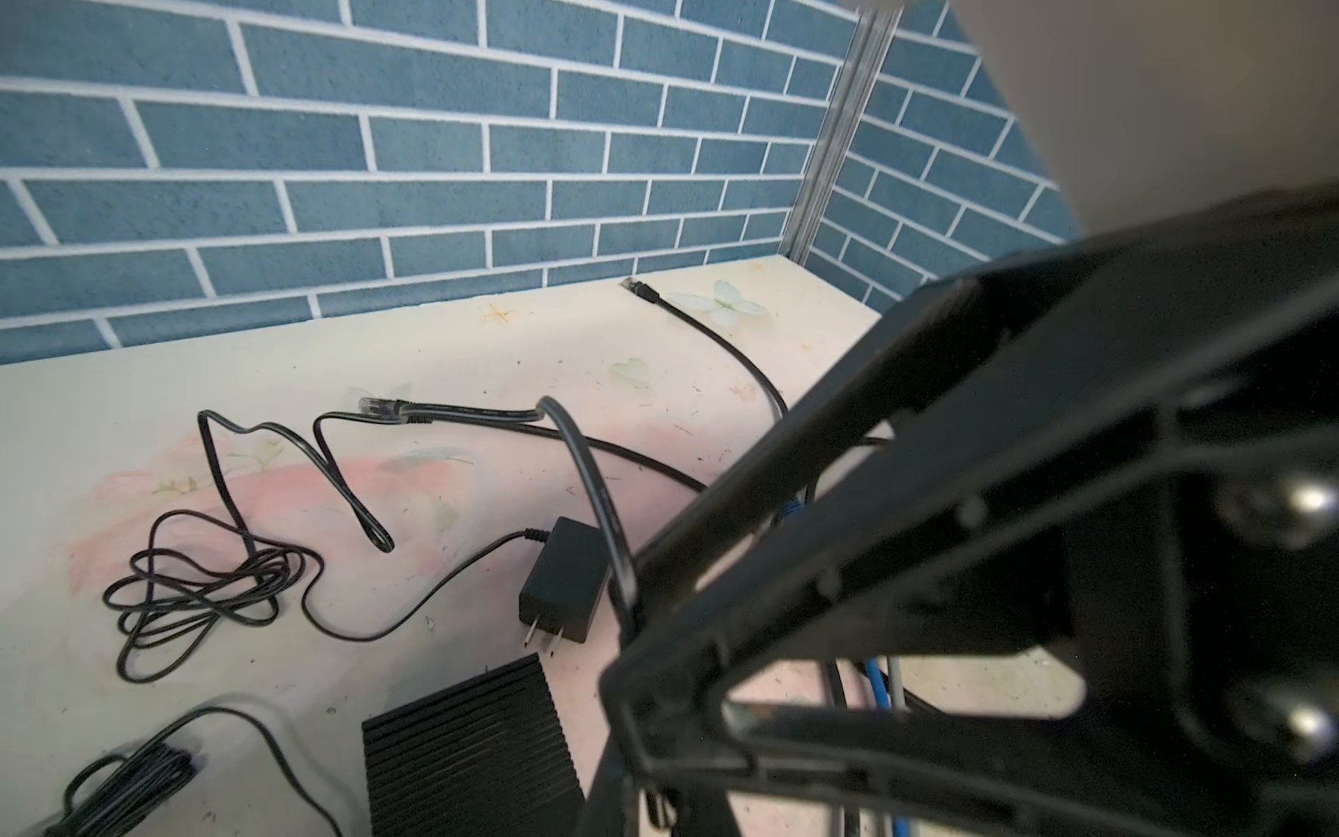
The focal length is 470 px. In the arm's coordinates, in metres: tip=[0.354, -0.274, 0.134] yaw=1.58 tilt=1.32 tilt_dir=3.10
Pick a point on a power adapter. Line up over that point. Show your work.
Power adapter: pixel (565, 585)
Going straight down, the gripper lands at: (647, 730)
Offset right in the image ≈ -0.020 m
Offset up in the image ≈ 0.097 m
Image right, in the arm's axes = (cos(yaw), sin(yaw)) = (cos(1.58), sin(1.58)) = (-0.009, 1.000)
Image up, in the arm's axes = (-sin(yaw), cos(yaw)) = (-1.000, -0.009)
Move = offset right × image right + offset up × image up = -0.020 × (-0.009, 1.000) + 0.097 × (-1.000, -0.009) = (-0.097, -0.021) m
Target = tip + move = (0.354, -0.274) + (-0.097, -0.021) = (0.257, -0.295) m
Length of the move = √((-0.097)² + (-0.021)²) = 0.099 m
Lined up to begin with (within 0.02 m)? 0.099 ≥ 0.02, so no
